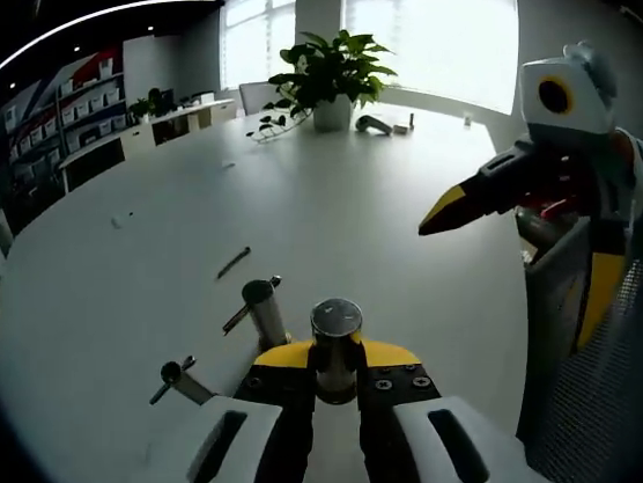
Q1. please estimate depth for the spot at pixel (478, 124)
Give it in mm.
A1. 1294 mm, roughly.

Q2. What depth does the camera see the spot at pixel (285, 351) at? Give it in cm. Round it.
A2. I'd estimate 10 cm.

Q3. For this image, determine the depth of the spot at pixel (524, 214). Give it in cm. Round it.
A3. Close to 85 cm.

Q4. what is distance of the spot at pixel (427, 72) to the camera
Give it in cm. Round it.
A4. Approximately 169 cm.

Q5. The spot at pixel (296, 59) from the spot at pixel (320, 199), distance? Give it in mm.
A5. roughly 620 mm

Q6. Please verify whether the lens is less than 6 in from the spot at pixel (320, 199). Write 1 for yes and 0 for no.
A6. 0

